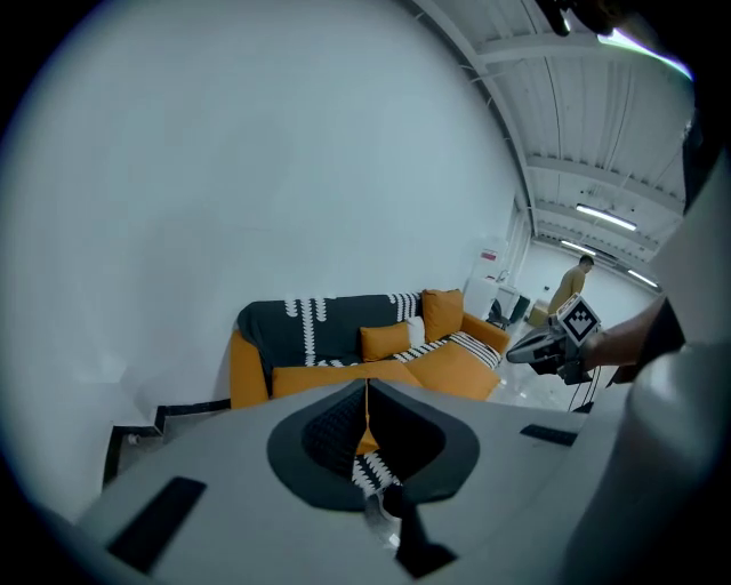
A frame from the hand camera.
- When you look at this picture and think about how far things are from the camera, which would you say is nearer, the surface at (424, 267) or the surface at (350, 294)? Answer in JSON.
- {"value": "surface at (350, 294)"}
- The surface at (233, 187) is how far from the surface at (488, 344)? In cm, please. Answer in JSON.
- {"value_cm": 180.7}
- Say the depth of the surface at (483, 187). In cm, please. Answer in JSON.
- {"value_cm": 138.7}
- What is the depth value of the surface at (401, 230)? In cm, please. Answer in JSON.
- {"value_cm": 95.8}
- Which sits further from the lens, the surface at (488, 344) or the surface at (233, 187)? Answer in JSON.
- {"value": "surface at (488, 344)"}
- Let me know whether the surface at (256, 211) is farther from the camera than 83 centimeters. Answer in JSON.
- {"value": false}
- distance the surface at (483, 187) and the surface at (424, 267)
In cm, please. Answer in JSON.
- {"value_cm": 118.7}
